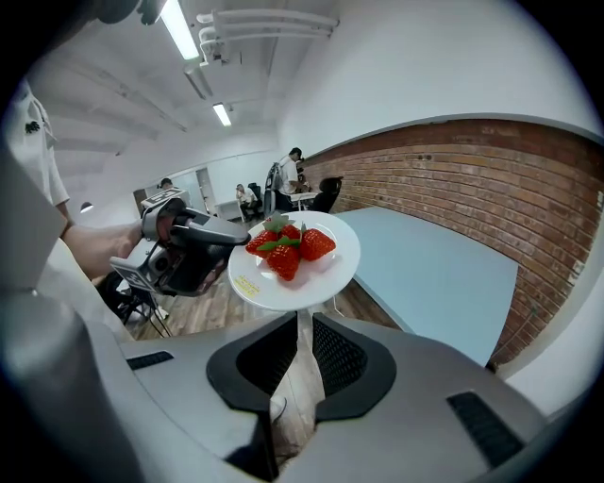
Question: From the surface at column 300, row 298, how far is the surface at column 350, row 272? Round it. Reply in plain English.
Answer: The distance is about 5 centimeters.

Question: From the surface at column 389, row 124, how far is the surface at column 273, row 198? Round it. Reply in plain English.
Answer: The distance is about 176 centimeters.

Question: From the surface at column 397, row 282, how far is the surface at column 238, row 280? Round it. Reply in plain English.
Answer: The distance is about 47 centimeters.

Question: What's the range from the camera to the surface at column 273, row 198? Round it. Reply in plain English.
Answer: About 212 centimeters.

